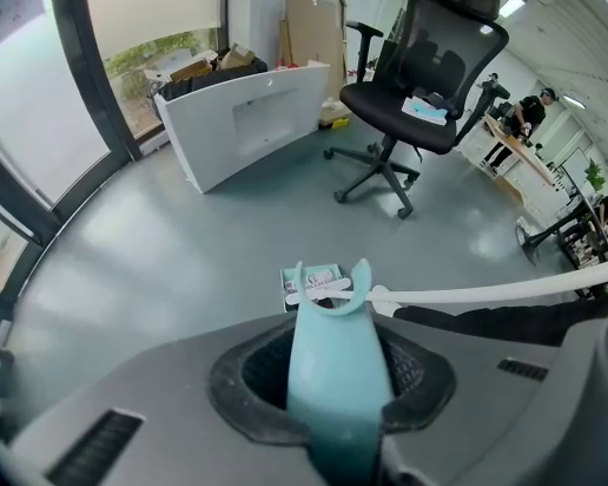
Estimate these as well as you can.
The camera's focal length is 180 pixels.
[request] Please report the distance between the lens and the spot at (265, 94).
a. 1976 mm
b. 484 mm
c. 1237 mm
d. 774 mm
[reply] d
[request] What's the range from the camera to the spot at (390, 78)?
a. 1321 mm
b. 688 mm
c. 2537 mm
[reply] b
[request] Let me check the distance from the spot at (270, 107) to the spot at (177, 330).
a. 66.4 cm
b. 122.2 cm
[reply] b
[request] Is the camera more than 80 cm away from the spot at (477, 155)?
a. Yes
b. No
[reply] a
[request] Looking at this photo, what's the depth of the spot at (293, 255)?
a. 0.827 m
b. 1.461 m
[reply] a
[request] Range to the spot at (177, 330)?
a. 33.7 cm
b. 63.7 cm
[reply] b
